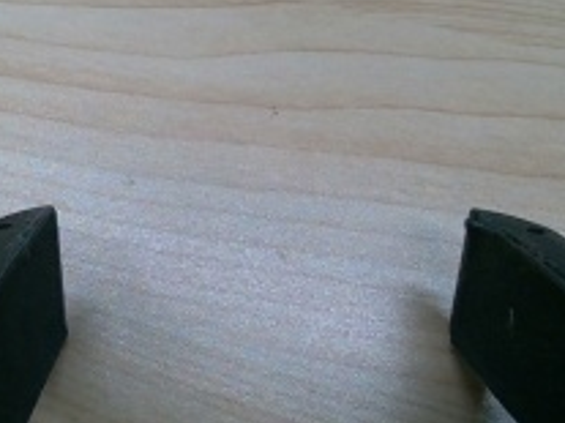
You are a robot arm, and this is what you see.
how much farther the surface at (394, 165) is than the surface at (536, 268) = 4.8 cm.
how much farther the surface at (146, 72) is than the surface at (85, 405) = 3.7 cm.
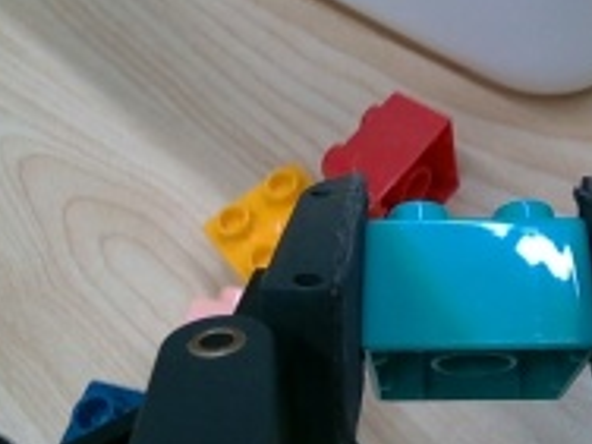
how much farther the red block @ (392, 149) is than the teal brick @ (477, 300) = 8.2 cm.
how much farther the surface at (168, 61) is than the surface at (231, 442) = 20.3 cm.
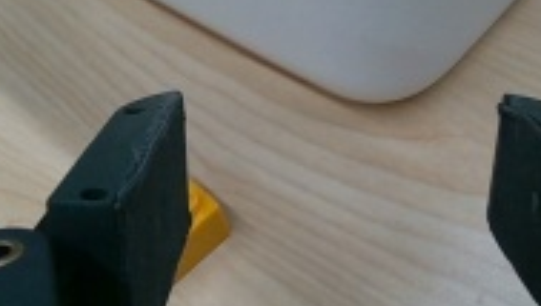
how much farther the surface at (356, 107) is than the surface at (210, 281) = 3.3 cm.
how much farther the surface at (7, 50) is than the surface at (299, 112) = 5.4 cm.
